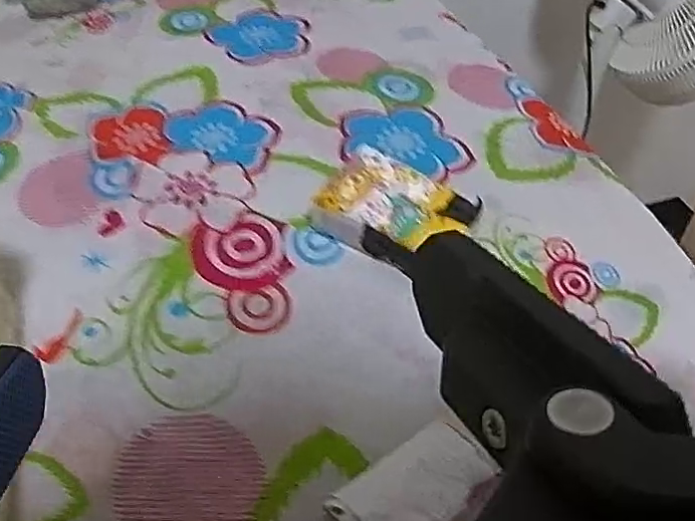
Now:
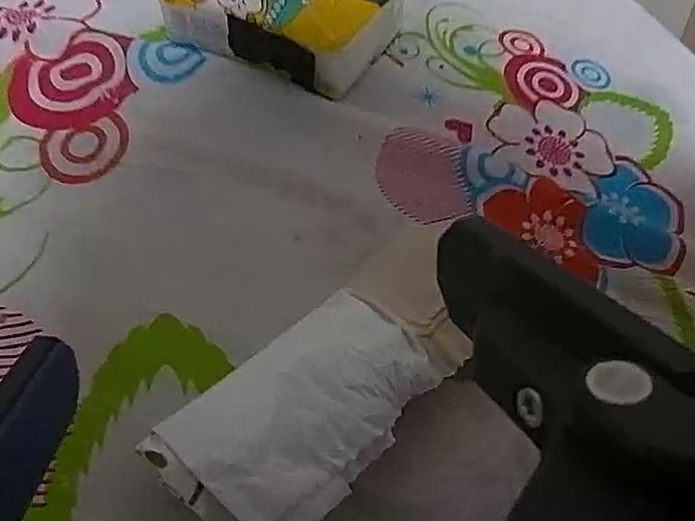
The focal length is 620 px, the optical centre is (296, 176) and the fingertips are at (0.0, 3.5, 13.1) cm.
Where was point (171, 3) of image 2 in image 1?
[322, 207]
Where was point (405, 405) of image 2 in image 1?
[473, 487]
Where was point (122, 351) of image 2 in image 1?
[298, 449]
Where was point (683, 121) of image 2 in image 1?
[667, 312]
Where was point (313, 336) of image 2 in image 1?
[423, 446]
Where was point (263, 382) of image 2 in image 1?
[395, 470]
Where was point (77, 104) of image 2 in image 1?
[249, 273]
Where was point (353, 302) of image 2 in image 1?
[446, 428]
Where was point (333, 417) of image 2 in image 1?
[437, 492]
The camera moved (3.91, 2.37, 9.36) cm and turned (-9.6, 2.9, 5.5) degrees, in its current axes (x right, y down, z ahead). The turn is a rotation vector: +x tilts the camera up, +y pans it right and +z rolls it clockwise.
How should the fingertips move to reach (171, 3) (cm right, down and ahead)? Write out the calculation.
Same point in image 1: (322, 207)
Lens distortion: small
Corrected for the turn = (322, 207) rotated by (9.6, -2.9, -5.5) degrees = (288, 102)
Disparity in x = 288 - 171 = 117 px
Pixels from centre = 288 - 296 = -8 px
Depth = (focal length * move right - pixels from centre * move ahead) / disparity = (620 * 3.91 - (-8) * 9.36) / 117 = (2424.2 - (-74.88)) / 117 = 2499.08 / 117 = 21.4 cm
Right of the camera ~ -4.5 cm
Down from the camera ~ -6.2 cm
Offset = (right, down, depth) - fingertips = (-4.5, -6.2, 21.4) - (0.0, 3.5, 13.1) = (-4.5, -9.7, 8.3) cm
Between the fingers? no
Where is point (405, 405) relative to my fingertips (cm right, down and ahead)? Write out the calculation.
Same point in image 1: (473, 487)
Lens distortion: too large to triangulate
Depth ~ 12.1 cm
Right of the camera ~ 2.3 cm
Down from the camera ~ 4.7 cm
Offset = (right, down, depth) - fingertips = (2.3, 4.7, 12.1) - (0.0, 3.5, 13.1) = (2.3, 1.2, -1.0) cm
Between the fingers? maybe
